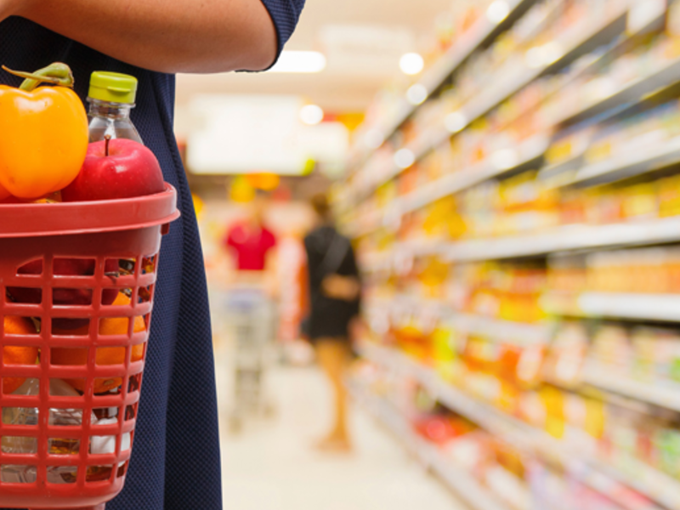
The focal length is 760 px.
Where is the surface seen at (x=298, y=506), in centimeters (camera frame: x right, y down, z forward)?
(-22, 133, 403)

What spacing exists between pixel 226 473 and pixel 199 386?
13.1 feet

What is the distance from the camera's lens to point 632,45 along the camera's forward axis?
107 inches

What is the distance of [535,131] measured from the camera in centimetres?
340

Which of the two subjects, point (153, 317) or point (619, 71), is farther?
point (619, 71)

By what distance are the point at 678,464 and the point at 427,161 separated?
362 centimetres

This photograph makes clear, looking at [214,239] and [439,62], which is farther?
[214,239]

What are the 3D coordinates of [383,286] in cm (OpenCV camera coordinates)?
(41, 29, 718)

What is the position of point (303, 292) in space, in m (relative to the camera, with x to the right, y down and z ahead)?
(-0.43, 0.45, 8.95)

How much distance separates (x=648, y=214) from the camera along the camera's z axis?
249 cm

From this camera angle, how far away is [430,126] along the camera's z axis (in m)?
5.45

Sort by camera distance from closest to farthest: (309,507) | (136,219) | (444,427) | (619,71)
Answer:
(136,219), (619,71), (309,507), (444,427)

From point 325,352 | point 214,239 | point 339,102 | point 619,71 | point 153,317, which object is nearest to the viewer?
point 153,317

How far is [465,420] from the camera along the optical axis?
4.92 meters

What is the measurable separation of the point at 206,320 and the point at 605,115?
2.34 meters

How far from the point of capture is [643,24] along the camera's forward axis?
2445 millimetres

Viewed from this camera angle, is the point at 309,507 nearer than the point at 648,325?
No

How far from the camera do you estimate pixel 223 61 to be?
2.60 feet

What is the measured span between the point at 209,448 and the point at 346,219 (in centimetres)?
924

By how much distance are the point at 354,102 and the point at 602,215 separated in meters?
8.60

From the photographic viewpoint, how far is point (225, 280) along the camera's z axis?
6935 millimetres

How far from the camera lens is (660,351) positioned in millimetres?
2428

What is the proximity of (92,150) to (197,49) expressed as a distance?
0.73 ft
